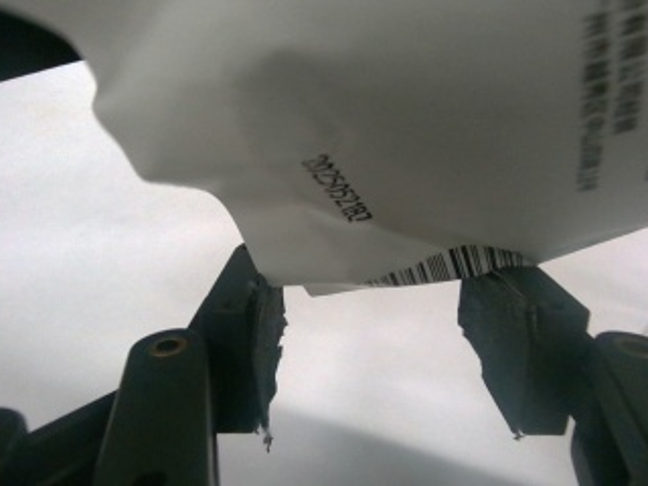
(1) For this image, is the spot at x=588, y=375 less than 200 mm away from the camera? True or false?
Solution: true
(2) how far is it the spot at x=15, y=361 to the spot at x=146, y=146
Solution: approximately 139 mm
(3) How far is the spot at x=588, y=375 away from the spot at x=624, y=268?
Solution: approximately 198 mm
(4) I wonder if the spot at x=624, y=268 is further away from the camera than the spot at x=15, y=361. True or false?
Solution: true
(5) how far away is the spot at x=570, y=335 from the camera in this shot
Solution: approximately 69 mm
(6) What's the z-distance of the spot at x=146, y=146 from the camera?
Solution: approximately 66 mm
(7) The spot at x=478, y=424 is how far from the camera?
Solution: approximately 150 mm
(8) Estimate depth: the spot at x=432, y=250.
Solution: approximately 78 mm
